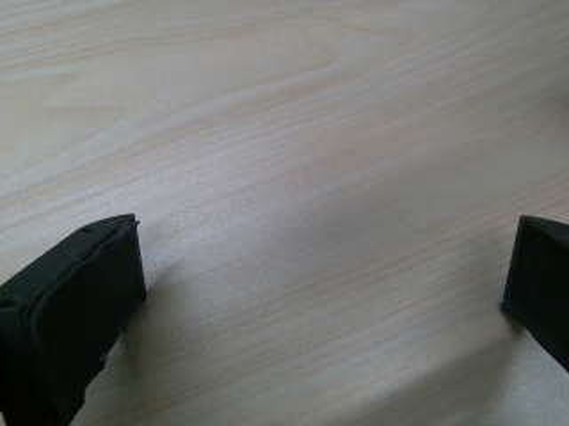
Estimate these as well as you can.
The real-world distance between the surface at 292,174 and the surface at 9,98 is approximately 100 millimeters.
The distance between the camera and the surface at 6,247 comes out to 107 millimeters.
Along the camera's viewing axis, the surface at 303,368 is 92 millimeters out.
The Euclidean distance from the surface at 303,368 to the surface at 189,299 measures 34 millimeters.
The straight-line distance between the surface at 274,71 and the surface at 6,247 is 98 millimeters.
